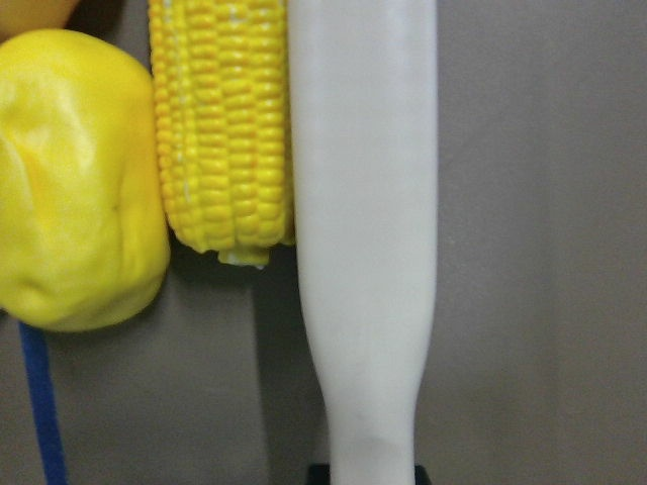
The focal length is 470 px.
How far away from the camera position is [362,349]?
112mm

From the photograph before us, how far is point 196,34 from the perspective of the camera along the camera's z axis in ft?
0.437

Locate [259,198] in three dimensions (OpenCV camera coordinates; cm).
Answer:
(-2.0, -1.3, 14.1)

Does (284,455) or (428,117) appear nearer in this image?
(428,117)

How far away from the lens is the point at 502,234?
19.4 cm

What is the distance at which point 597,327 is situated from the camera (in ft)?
0.680

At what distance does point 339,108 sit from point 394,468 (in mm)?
88

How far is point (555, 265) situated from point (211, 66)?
0.518ft

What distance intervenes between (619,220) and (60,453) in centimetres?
25.8

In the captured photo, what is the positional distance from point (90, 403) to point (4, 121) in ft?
0.398

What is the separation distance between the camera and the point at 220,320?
193 mm

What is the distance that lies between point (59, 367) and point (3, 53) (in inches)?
4.80

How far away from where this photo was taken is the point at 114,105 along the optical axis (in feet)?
0.458

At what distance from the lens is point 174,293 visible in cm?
18.9

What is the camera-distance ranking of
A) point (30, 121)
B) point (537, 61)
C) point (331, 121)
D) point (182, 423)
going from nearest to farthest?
point (331, 121) → point (30, 121) → point (537, 61) → point (182, 423)

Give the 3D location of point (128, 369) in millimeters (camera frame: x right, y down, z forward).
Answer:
(-82, 53, 195)

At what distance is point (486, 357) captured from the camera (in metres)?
0.206

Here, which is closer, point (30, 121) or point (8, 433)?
point (30, 121)

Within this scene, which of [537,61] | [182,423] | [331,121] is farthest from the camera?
[182,423]

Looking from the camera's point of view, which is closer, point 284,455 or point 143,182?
point 143,182

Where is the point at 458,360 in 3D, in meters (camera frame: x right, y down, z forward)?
(0.059, 0.053, 0.206)

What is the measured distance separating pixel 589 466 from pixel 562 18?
20.2cm

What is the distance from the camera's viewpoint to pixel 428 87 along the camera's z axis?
107 mm
